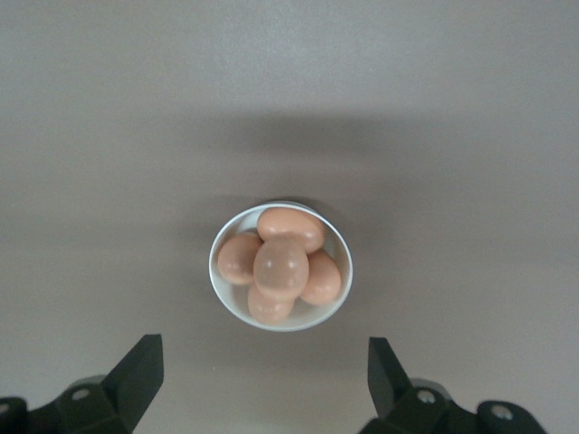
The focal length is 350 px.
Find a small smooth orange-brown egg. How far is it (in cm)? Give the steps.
Position in the image: (324, 280)
Edges: (317, 304), (328, 255)
Apparent size = √((328 - 317)² + (304 - 255)²) = 50 px
Actual size ≈ 4.2 cm
Depth = focal length · actual size / apparent size = 350 · 4.2 / 50 = 29.4 cm
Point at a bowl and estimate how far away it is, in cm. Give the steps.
Position in the image: (306, 316)
Edges: (234, 314), (327, 221)
Apparent size = √((327 - 234)² + (314 - 221)²) = 132 px
Actual size ≈ 11.8 cm
Depth = focal length · actual size / apparent size = 350 · 11.8 / 132 = 31.3 cm
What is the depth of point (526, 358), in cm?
36.3
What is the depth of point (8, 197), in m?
0.33
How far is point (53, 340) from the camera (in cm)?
38.5
